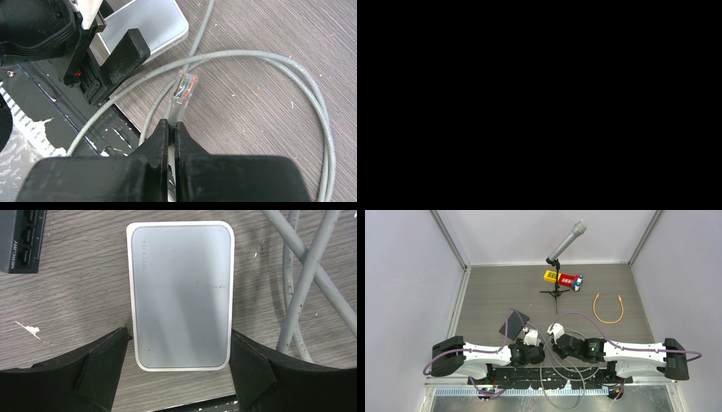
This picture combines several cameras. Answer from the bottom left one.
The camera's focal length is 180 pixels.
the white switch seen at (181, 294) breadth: 3 inches
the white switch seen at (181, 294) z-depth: 5 inches
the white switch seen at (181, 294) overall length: 4 inches
